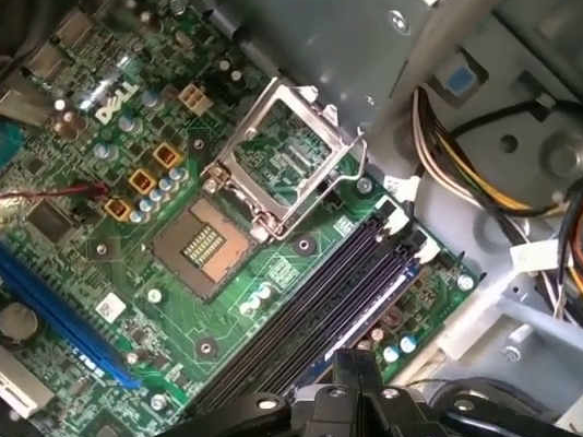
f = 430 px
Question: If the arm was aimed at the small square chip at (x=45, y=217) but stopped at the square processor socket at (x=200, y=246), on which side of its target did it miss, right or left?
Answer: Right

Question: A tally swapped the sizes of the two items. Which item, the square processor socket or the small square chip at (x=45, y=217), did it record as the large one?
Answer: The small square chip

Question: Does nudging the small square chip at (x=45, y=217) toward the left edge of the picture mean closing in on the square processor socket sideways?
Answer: No

